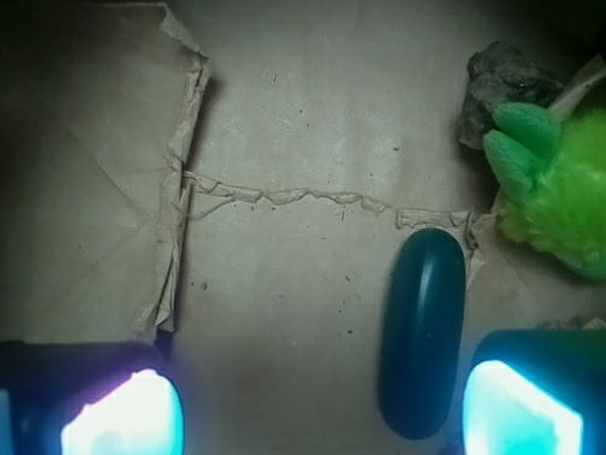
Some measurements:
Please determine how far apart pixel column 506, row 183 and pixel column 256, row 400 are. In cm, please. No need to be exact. Straight line: 11 cm.
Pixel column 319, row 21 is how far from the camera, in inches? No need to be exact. Around 6 in.
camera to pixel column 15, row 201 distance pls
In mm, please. Somewhere near 139 mm.
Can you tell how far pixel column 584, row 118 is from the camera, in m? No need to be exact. Pixel column 584, row 118 sits about 0.11 m away.
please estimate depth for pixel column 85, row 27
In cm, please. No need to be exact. About 14 cm from the camera.
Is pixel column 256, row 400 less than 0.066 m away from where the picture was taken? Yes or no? No.
